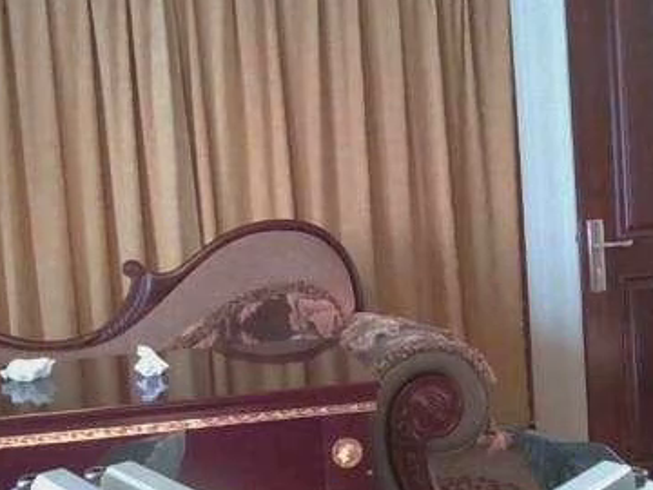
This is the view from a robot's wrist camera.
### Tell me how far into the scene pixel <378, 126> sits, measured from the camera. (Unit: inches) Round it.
Roughly 127 inches

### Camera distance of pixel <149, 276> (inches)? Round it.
Roughly 100 inches

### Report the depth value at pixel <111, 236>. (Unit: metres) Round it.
Roughly 3.03 metres

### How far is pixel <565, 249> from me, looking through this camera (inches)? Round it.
Roughly 99 inches

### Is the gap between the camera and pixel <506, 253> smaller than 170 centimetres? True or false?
False

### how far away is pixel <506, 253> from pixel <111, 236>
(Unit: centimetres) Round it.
Roughly 179 centimetres

